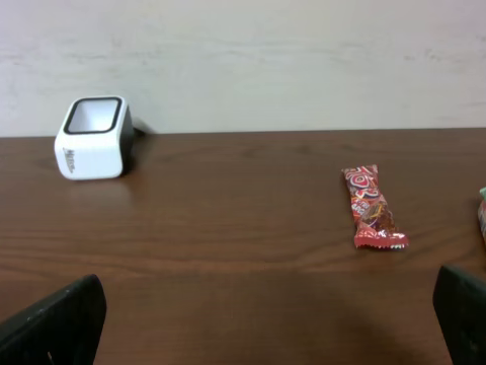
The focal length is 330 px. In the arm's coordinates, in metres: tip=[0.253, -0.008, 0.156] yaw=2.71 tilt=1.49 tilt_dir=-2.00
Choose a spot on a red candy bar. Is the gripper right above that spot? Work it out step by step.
Red candy bar: at (377, 234)
Where the gripper would land: below the image
Error right in the image ~ 0.115 m
Error up in the image ~ 0.203 m
Image right, in the arm's axes = (cos(yaw), sin(yaw)) = (cos(2.71), sin(2.71)) = (-0.908, 0.418)
Image up, in the arm's axes = (-sin(yaw), cos(yaw)) = (-0.418, -0.908)
Move = error right * image right + error up * image up = 0.115 * (-0.908, 0.418) + 0.203 * (-0.418, -0.908) = (-0.189, -0.136) m
New position = tip + move = (0.253, -0.008) + (-0.189, -0.136) = (0.064, -0.144) m
Distance to move = sqrt((-0.189)**2 + (-0.136)**2) = 0.233 m
Lined up (within 0.02 m)? 0.233 >= 0.02, so no
